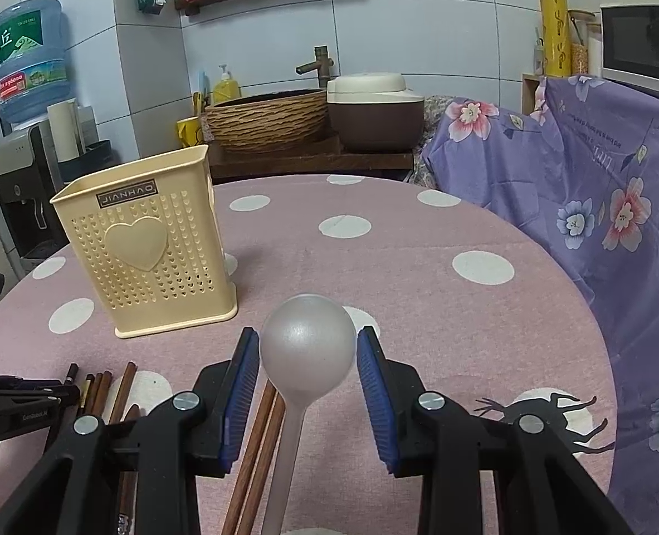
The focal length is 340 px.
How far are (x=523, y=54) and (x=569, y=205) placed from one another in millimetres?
653

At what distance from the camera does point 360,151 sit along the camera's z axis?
2.575ft

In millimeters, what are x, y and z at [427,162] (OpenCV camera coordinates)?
(234, -246, 761)

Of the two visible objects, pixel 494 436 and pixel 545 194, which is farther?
pixel 545 194

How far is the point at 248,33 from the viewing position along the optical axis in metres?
1.014

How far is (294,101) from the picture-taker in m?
0.788

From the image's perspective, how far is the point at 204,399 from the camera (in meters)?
0.083

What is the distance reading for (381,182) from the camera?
60.1 cm

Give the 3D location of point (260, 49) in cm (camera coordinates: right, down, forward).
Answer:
(-24.0, -79.4, 104.8)

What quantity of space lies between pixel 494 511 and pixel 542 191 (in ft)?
2.541

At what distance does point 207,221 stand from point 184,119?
3.606ft

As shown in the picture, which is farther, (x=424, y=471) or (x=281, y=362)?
(x=281, y=362)

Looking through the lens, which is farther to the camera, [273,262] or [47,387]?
[273,262]

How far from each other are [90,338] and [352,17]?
3.953 ft

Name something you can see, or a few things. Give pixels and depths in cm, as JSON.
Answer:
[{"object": "translucent ladle-style spoon", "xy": [308, 347], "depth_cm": 11.7}]

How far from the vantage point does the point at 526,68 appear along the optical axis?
0.962m

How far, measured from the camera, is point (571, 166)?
2.383ft

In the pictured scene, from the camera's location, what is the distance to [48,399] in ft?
0.509
